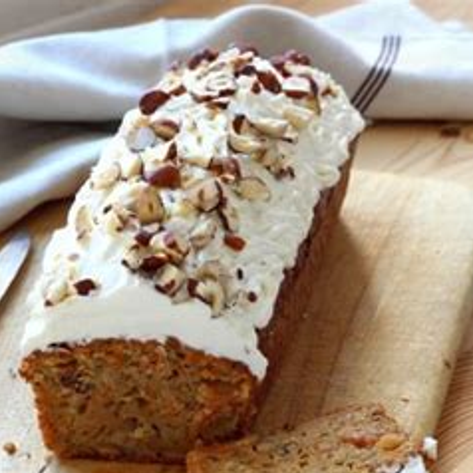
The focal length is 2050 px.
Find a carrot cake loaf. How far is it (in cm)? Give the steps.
Pixel: (187, 259)
Opposite edges: (80, 454), (295, 52)
Apparent span = sqrt((295 - 80)^2 + (454 - 52)^2) = 456 px
True span: about 20.1 cm
Distance from the camera = focal length * true span / apparent span = 2050 * 20.1 / 456 = 90.4 cm
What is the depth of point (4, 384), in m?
0.96
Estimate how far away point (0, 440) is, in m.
0.93
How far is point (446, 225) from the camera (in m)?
1.06
